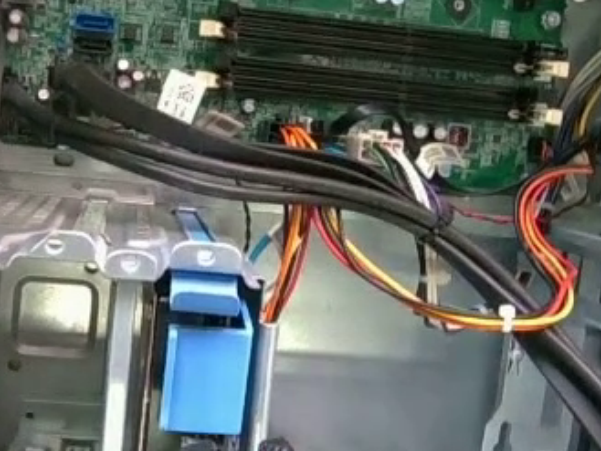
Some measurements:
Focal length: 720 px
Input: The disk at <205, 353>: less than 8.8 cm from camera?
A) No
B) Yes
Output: A
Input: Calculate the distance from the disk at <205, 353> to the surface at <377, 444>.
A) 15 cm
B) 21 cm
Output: B
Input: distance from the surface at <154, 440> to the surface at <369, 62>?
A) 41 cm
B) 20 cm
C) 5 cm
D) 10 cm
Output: B
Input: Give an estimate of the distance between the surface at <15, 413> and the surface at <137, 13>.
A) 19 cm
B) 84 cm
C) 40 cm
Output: A
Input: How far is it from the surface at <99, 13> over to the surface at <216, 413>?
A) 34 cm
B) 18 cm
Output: B
